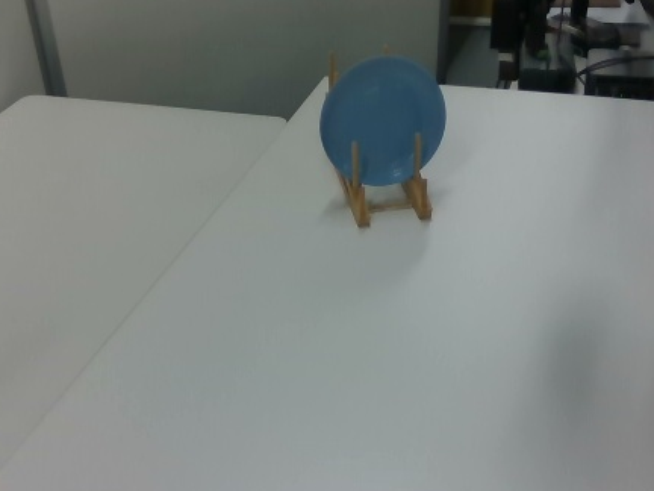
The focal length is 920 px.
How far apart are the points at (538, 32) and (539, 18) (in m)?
0.017
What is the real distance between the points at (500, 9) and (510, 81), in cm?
9.2
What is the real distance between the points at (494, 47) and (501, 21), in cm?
2.9
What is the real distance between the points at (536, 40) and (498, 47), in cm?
12.4
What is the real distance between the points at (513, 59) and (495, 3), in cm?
7.2
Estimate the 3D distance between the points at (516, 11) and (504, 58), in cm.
6.1
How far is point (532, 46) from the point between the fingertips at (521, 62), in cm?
4.4
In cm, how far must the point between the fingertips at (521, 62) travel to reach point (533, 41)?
4.4
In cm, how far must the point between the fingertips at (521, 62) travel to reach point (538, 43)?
4.5
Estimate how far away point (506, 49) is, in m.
0.999
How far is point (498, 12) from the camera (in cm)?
98.2
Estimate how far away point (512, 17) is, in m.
0.977
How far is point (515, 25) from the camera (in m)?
0.983
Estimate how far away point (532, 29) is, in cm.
109.3
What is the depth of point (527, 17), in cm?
100.5
